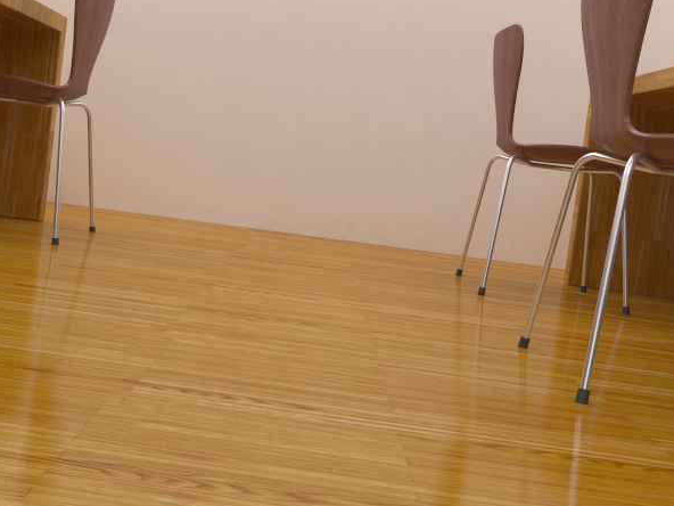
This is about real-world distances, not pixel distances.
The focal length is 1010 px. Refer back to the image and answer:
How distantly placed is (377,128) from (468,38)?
455 mm

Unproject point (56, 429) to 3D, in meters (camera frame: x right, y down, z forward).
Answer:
(-0.28, 0.17, 0.99)

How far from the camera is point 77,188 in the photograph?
3.66 metres

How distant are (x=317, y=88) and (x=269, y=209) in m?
0.47

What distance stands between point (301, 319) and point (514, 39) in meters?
1.12

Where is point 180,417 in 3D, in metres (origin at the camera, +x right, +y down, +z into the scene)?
(-0.17, 0.18, 1.10)

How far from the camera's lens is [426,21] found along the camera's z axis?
143 inches

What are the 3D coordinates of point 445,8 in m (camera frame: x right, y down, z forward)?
(0.39, -0.88, 3.62)

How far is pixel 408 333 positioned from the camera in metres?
1.86

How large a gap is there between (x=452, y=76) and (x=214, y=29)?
877 millimetres

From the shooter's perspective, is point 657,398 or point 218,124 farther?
point 218,124

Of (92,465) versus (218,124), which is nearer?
(92,465)

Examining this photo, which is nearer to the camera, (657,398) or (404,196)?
(657,398)

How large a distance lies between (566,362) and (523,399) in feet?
1.20

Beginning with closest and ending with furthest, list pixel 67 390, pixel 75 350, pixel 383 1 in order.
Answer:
pixel 67 390 → pixel 75 350 → pixel 383 1

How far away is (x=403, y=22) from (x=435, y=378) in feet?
7.74

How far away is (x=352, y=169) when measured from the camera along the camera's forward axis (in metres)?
3.67

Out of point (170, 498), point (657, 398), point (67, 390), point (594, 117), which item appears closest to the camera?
point (170, 498)

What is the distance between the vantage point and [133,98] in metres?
3.63

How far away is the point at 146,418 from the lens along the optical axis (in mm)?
1071

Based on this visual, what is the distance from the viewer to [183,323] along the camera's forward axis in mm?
1644

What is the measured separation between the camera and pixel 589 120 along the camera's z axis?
122 inches

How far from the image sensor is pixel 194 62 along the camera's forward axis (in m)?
3.62
